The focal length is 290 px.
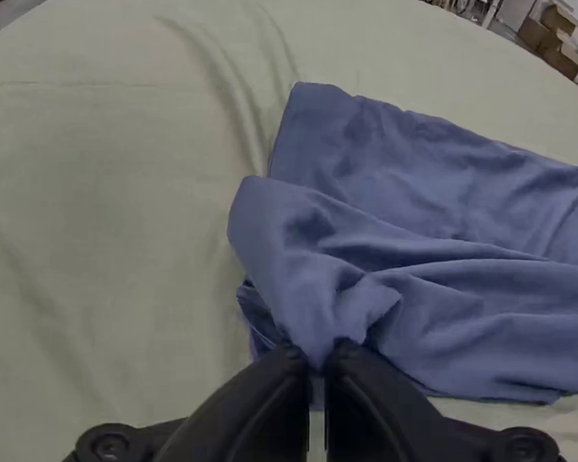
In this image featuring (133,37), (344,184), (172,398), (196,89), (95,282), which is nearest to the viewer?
(172,398)

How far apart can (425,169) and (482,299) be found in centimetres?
11.2

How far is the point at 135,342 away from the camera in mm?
135

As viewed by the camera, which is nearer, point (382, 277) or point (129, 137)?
point (382, 277)

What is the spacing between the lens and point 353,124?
0.22 metres

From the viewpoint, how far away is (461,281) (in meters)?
0.16

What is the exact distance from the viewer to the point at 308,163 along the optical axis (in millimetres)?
202

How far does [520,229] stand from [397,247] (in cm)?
13.7

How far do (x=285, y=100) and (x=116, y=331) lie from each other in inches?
8.85

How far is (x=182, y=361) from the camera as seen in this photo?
134 mm

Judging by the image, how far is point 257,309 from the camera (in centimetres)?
14.9

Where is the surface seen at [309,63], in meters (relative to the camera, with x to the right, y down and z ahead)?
(0.020, -0.189, 0.291)

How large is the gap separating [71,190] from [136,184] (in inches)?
2.14

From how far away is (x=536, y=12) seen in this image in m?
2.98

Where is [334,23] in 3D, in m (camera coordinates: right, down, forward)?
(0.065, -0.324, 0.375)

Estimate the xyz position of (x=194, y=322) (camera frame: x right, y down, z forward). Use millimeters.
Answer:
(-51, 49, 146)

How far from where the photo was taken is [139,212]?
173mm

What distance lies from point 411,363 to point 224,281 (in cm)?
11.3

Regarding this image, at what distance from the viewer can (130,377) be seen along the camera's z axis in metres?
0.12

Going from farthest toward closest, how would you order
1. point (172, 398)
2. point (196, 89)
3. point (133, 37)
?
point (133, 37) → point (196, 89) → point (172, 398)

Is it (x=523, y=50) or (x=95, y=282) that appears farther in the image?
(x=523, y=50)

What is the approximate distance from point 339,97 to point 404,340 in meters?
0.19

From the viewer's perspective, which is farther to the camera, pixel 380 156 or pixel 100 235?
pixel 380 156
